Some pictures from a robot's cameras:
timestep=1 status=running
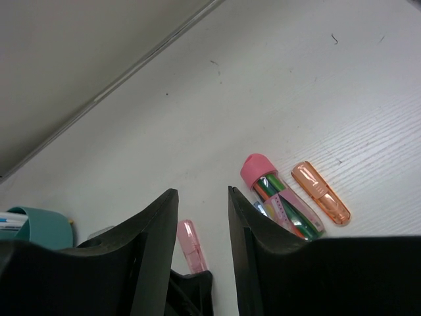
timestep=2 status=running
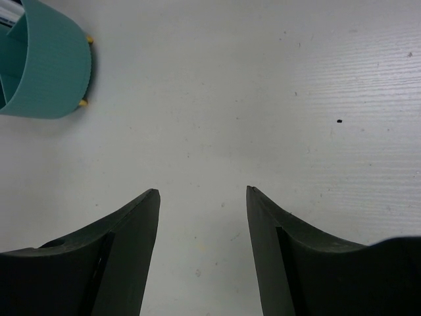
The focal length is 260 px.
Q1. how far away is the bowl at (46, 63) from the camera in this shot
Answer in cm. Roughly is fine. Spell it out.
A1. twenty-nine centimetres

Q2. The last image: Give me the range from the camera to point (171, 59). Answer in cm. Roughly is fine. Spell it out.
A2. thirty centimetres

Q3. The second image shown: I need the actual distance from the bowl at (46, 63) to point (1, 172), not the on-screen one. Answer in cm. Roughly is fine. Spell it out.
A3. thirty-three centimetres

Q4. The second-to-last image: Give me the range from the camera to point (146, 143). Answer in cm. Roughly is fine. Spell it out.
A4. forty-nine centimetres

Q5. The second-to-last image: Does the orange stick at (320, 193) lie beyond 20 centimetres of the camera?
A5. yes

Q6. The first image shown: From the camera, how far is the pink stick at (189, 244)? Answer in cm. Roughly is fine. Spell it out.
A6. thirty-seven centimetres

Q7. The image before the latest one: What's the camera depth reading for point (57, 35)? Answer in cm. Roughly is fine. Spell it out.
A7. forty-nine centimetres

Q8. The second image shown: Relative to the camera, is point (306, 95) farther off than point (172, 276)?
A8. no

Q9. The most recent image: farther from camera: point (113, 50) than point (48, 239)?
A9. no

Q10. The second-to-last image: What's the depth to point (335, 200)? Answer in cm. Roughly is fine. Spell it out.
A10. twenty-nine centimetres

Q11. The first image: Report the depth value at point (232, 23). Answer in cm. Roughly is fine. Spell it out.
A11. forty-seven centimetres

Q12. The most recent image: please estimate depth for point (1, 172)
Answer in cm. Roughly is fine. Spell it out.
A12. forty-nine centimetres

